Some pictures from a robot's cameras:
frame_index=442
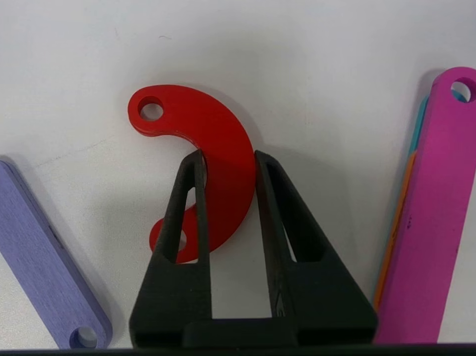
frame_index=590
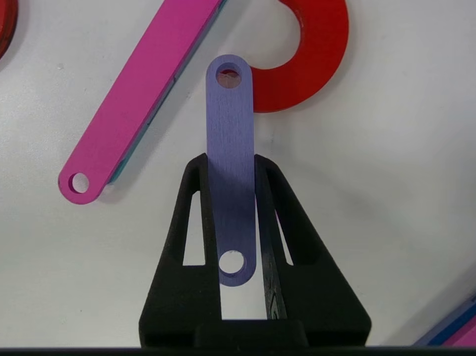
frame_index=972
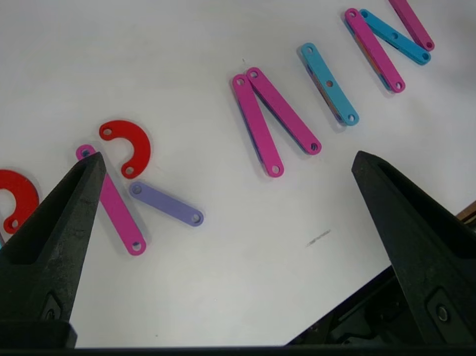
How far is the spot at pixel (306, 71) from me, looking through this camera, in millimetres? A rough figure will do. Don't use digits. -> Four hundred fifteen millimetres
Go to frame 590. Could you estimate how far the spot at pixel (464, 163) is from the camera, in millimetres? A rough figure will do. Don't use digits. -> One hundred fifty-three millimetres
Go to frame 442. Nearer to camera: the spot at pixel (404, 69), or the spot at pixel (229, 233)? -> The spot at pixel (229, 233)
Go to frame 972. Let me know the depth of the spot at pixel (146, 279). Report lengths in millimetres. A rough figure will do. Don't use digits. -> Three hundred twenty-nine millimetres
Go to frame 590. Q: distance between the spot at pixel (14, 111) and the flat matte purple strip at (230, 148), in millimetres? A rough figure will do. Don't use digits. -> One hundred eleven millimetres
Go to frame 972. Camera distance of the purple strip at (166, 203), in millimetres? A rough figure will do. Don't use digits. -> Three hundred forty-three millimetres
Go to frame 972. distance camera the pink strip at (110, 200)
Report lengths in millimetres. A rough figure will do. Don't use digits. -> Three hundred twenty-three millimetres
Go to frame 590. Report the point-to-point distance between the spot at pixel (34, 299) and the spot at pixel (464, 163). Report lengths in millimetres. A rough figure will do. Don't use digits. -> Two hundred sixteen millimetres
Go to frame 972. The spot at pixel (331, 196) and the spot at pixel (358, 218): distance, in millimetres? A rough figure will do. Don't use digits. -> Forty-three millimetres
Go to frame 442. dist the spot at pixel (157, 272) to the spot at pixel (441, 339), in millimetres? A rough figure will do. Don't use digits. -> One hundred thirteen millimetres
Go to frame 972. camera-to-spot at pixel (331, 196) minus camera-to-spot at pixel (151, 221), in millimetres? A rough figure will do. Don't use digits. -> Fifty-three millimetres
